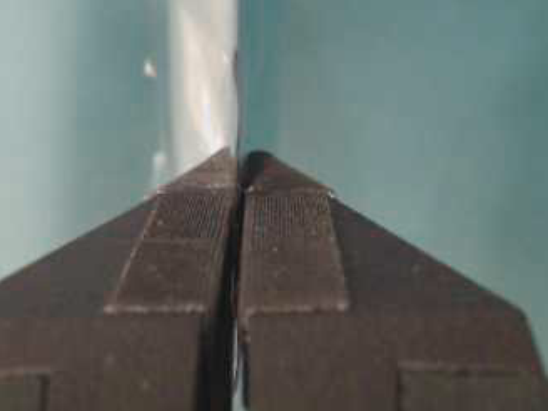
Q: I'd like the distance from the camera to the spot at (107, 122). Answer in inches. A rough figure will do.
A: 13
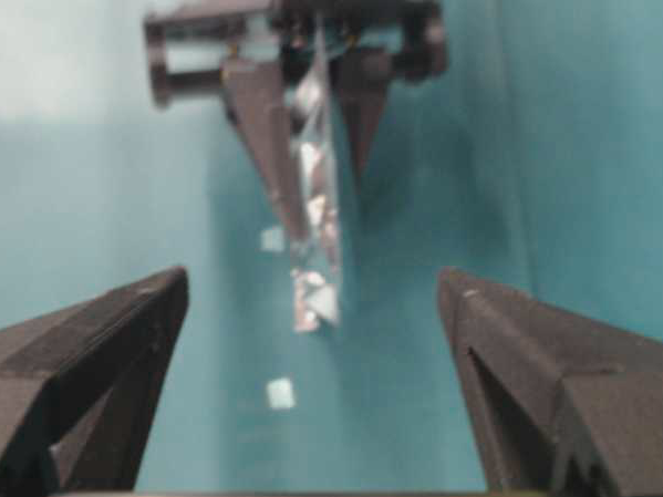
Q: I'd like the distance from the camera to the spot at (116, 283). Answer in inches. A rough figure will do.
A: 16
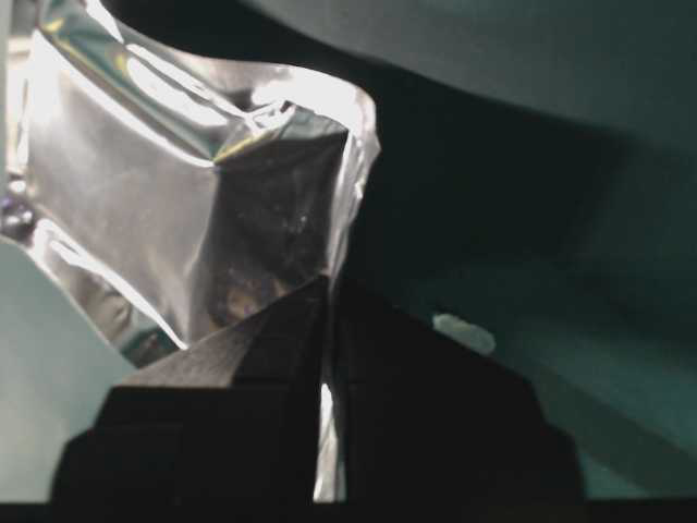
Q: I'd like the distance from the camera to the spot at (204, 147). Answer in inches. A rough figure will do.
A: 7
